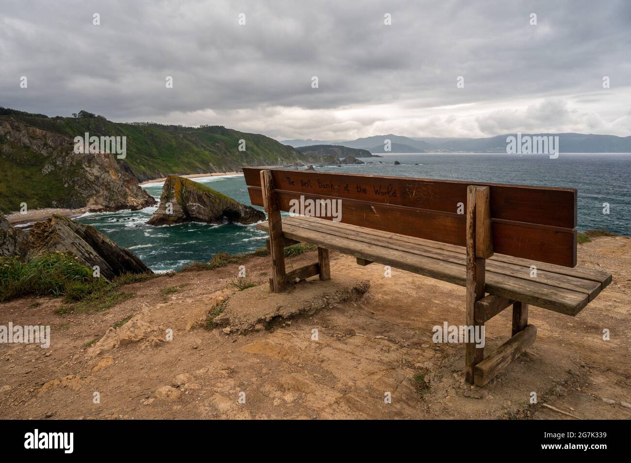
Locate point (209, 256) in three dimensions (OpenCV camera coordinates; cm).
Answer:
(-600, 142, 2005)

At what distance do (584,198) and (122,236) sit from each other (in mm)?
51266

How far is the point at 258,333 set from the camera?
4.68 meters

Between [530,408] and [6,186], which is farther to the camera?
[6,186]

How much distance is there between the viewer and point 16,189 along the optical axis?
41312mm

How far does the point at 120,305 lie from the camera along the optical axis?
6.60 m

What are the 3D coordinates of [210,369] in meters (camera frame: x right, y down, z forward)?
(-1.15, 1.51, 3.86)

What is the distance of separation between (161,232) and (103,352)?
82.4 ft

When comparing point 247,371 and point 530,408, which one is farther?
point 247,371

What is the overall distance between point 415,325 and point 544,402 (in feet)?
6.68

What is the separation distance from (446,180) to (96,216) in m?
43.7

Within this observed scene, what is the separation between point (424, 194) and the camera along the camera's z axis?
3.38 meters

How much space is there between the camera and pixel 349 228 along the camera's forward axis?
215 inches

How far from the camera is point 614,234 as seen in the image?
11336 mm

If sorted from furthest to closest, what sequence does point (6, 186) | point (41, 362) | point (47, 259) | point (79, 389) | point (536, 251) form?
point (6, 186)
point (47, 259)
point (41, 362)
point (79, 389)
point (536, 251)

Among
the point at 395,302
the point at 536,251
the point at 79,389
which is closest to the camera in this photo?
the point at 536,251

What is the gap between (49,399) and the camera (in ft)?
12.0

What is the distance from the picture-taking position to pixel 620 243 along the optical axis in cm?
990

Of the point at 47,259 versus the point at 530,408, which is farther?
the point at 47,259

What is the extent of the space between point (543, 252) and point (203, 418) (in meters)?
3.14

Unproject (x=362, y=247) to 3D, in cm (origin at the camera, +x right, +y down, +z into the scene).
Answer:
(61, 20, 451)

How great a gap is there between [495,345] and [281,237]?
3188mm

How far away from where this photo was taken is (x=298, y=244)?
10352mm
